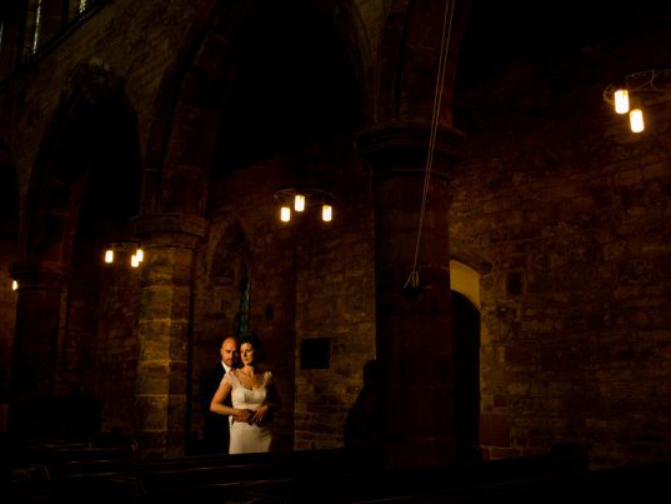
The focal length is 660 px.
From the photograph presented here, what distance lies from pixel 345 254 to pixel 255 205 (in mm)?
2629

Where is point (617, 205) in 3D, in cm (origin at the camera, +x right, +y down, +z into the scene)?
(309, -51, 718)

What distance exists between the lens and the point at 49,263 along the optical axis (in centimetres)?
1123

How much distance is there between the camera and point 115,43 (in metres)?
10.1

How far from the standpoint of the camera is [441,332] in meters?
4.92

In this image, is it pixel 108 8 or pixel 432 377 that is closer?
pixel 432 377

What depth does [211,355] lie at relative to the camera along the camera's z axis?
13.2m

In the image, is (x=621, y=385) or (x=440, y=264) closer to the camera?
(x=440, y=264)

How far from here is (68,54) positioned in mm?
11546

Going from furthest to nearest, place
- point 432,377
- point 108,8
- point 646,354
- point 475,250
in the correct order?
point 108,8, point 475,250, point 646,354, point 432,377

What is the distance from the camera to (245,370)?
5.74 metres

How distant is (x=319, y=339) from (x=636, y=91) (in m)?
5.75

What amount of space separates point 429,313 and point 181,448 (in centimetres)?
408

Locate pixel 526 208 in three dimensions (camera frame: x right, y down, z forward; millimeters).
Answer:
(2319, -530, 7975)

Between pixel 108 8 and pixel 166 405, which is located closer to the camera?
pixel 166 405

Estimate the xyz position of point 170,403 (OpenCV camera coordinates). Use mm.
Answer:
(-1880, 1724, 7570)

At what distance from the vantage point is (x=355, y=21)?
6.08 meters

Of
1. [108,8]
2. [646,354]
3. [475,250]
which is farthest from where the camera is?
[108,8]

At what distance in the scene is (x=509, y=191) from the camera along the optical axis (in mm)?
8212

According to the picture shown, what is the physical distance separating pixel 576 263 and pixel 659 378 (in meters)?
1.50

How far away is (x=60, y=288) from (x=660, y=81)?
373 inches

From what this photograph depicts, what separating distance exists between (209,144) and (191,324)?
227cm

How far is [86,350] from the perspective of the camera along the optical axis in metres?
15.5
